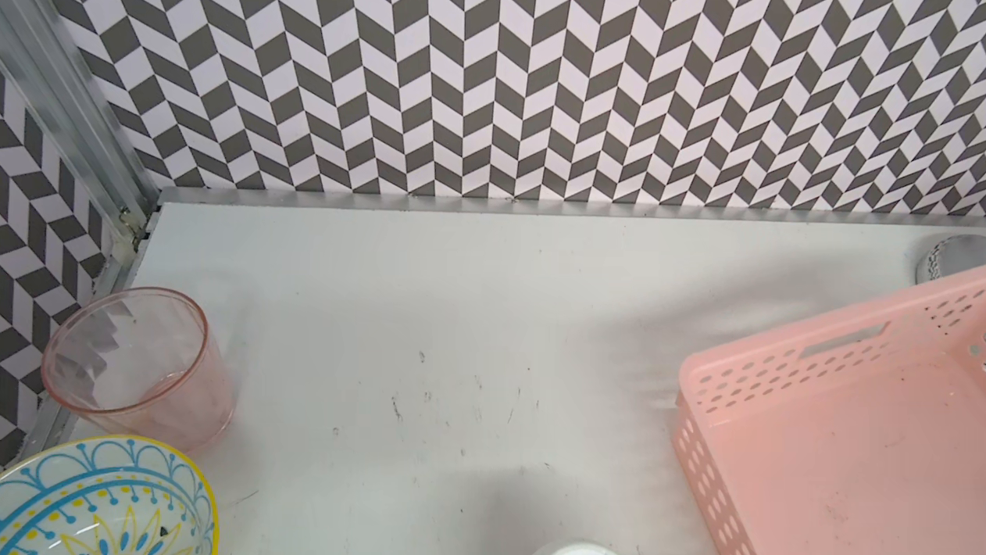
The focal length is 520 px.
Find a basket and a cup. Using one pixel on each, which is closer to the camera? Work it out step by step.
Basket: pixel (918, 448), depth: about 39.9 cm
Cup: pixel (132, 363), depth: about 32.2 cm
Comparison: 32.2 < 39.9
Closer: cup
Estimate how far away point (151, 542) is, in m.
0.287
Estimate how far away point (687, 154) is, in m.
0.489
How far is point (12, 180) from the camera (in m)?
0.353
